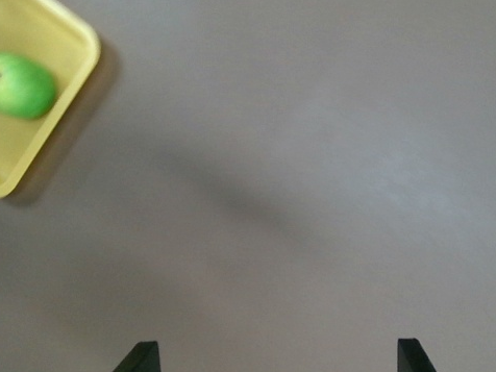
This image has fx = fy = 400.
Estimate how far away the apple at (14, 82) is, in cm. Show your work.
Physical size: about 7.2 cm
Edge pixels: (4, 114), (23, 58)
Size in the image = sqrt((23 - 4)^2 + (114 - 58)^2) = 59 px
Depth = focal length * physical size / size in the image = 400 * 7.2 / 59 = 48.8 cm
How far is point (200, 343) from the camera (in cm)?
55.3
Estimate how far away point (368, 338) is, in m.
0.537
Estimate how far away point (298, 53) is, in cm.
51.9
